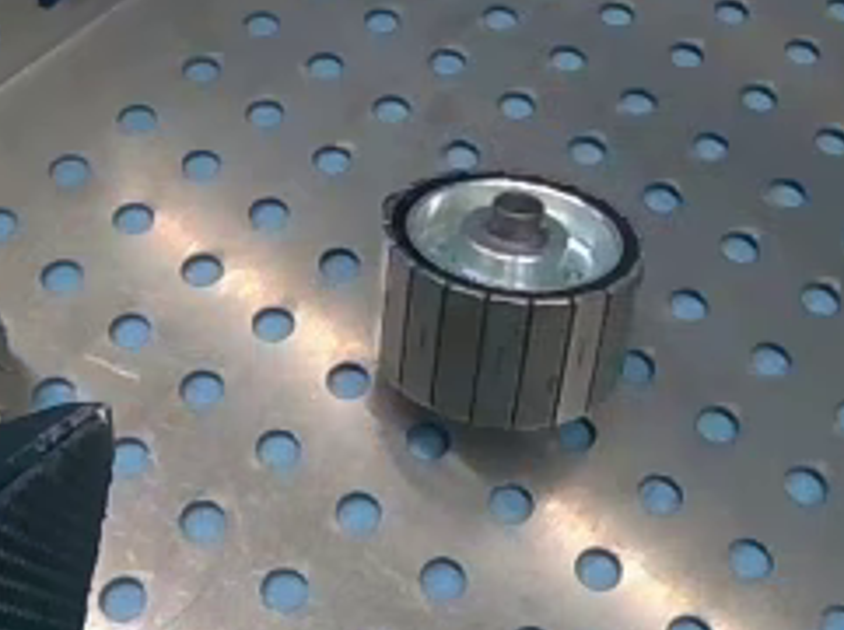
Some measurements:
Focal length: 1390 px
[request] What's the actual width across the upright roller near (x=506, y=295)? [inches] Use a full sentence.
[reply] In reality, the upright roller near (x=506, y=295) is 1.3 in wide.
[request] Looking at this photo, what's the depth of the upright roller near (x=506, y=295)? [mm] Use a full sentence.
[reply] The distance between the lens and the upright roller near (x=506, y=295) is 191 mm.
